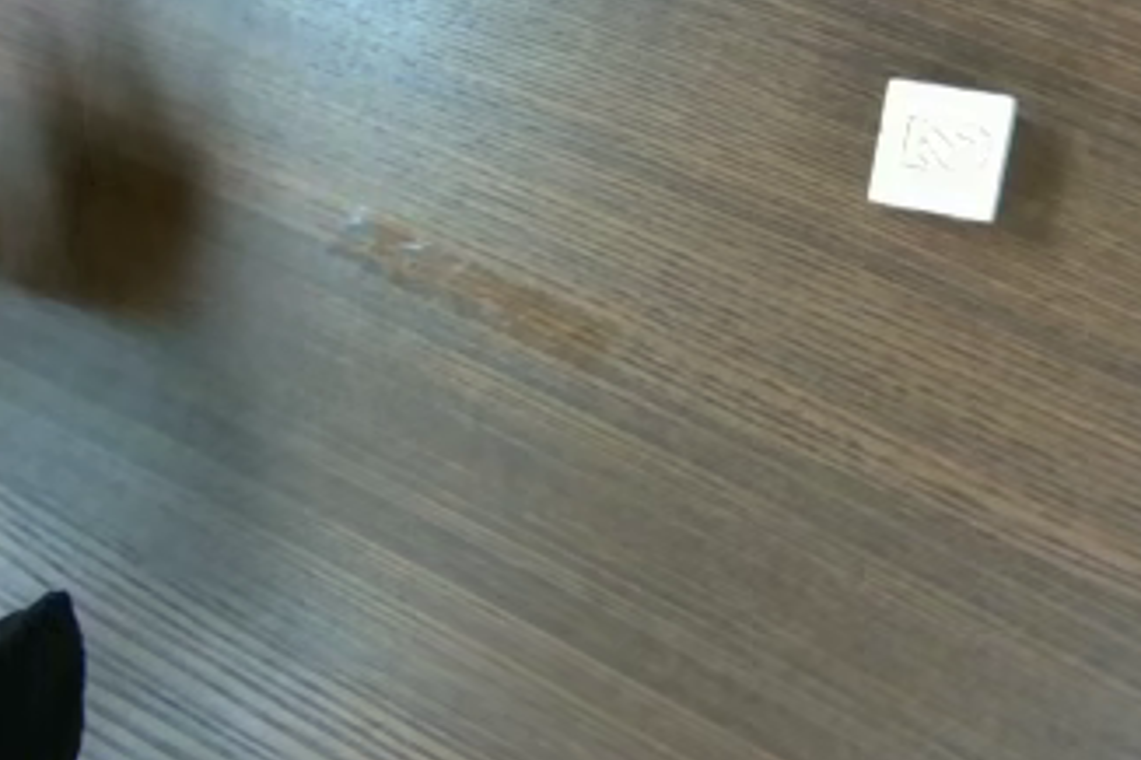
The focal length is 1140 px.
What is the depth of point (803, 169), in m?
0.313
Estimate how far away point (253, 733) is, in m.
0.353
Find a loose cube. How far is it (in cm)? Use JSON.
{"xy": [943, 145], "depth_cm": 27.6}
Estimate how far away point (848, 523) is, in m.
0.311
